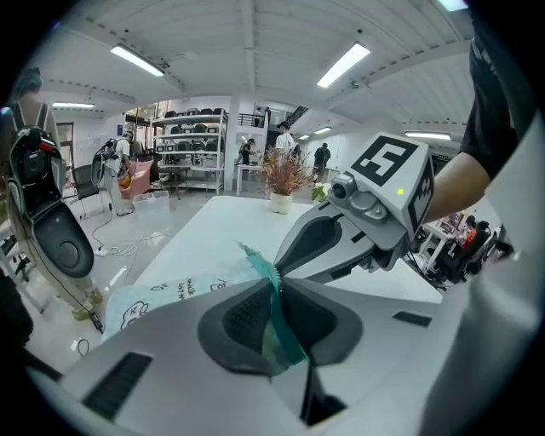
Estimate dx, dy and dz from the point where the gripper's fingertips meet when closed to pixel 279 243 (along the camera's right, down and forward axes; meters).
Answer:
(0.009, 0.016, 0.234)

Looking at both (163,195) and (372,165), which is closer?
(372,165)

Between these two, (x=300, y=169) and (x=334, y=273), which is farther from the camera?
(x=300, y=169)

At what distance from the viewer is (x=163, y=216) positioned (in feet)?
5.587

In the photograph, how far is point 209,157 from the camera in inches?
104.82

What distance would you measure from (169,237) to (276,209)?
5.243 ft

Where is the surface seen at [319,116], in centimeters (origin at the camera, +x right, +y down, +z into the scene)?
(161.6, -355.4, 367.0)

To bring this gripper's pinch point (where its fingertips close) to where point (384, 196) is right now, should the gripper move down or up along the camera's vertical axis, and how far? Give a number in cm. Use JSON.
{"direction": "up", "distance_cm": 7.1}

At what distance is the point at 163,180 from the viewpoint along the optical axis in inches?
96.66

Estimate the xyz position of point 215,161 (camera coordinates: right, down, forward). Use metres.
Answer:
(-1.359, -1.309, 2.699)

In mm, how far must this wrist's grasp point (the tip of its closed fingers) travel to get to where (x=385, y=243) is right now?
94

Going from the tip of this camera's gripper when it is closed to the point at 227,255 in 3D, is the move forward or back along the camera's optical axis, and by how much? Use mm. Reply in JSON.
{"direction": "forward", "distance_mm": 162}

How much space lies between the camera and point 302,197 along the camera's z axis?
12.786ft

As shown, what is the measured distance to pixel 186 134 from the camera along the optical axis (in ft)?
7.514

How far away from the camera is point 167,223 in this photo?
62.26 inches

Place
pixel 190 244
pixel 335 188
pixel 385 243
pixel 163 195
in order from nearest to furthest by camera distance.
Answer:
pixel 385 243, pixel 335 188, pixel 190 244, pixel 163 195

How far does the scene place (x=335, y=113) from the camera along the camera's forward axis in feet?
9.084

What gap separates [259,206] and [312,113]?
4897mm

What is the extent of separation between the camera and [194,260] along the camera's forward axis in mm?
238

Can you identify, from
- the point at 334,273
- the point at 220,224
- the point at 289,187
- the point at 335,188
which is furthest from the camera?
the point at 289,187

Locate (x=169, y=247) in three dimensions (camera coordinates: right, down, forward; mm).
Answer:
(-245, 70, 249)

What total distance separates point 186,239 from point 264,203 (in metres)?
0.396

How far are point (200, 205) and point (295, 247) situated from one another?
2558mm

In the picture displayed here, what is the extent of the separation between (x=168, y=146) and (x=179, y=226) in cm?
244.0

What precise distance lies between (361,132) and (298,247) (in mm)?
4507

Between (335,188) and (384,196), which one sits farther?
(335,188)

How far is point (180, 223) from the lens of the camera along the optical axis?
1.662 metres
